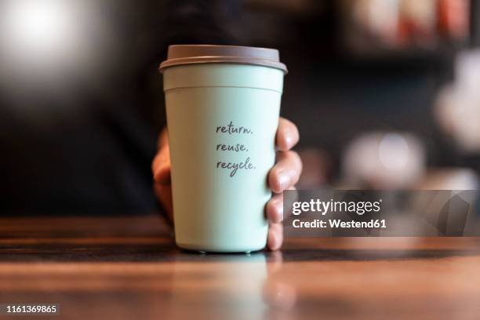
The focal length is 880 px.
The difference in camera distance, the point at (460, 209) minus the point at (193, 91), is ten centimetres.
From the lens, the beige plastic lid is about sixty-one centimetres away.
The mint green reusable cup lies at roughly sixty-two centimetres from the camera.
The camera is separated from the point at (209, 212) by sixty-three centimetres.
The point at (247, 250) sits sixty-four centimetres from the camera.
